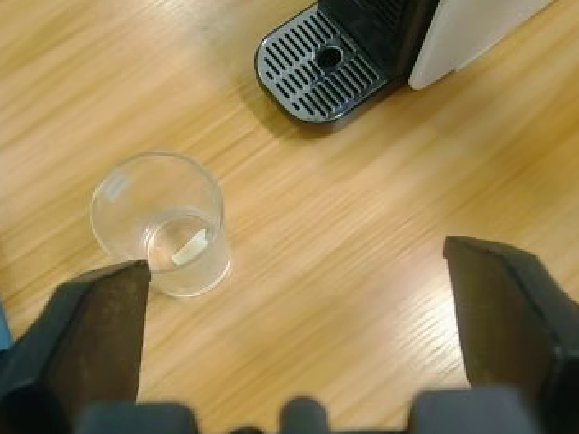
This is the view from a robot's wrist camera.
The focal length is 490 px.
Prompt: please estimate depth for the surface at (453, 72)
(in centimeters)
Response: about 40.5 cm

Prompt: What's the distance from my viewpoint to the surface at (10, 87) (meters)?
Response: about 0.390 m

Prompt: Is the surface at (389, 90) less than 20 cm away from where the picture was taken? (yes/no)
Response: no

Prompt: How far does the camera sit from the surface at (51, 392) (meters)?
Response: about 0.074 m

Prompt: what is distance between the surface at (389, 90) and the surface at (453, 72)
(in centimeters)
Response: about 6.0 cm

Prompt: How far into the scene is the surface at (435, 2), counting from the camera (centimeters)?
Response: about 31.0 cm

